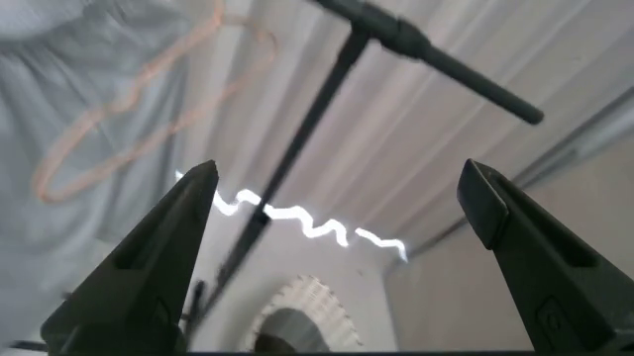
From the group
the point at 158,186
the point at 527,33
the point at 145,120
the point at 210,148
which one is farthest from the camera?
the point at 210,148

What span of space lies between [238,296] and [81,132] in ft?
2.890

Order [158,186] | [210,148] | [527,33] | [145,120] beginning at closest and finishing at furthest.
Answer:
[145,120], [158,186], [527,33], [210,148]

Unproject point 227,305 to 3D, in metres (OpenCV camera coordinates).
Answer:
(-0.313, 0.455, 1.138)

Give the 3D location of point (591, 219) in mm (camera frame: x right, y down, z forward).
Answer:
(829, 124, 943)

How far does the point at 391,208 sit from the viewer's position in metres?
1.481

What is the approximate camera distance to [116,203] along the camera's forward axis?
655 mm

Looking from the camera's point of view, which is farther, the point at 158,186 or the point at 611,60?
the point at 611,60

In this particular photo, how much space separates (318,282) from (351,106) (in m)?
0.591

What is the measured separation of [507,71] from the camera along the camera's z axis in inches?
39.16

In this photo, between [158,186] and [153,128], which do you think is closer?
[153,128]

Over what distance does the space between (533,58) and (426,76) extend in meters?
0.325

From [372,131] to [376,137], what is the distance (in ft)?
0.109

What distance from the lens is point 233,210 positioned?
1395mm

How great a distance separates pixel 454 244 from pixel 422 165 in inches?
14.42

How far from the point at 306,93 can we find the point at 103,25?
0.722 metres

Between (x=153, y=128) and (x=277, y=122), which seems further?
(x=277, y=122)

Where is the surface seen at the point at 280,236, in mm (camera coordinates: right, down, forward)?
(-152, 264, 1432)

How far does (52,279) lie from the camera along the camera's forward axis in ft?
2.135

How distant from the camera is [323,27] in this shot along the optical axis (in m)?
0.902

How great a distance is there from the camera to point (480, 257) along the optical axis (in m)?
1.202

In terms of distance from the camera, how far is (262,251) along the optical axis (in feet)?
4.405

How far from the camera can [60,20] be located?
338 millimetres
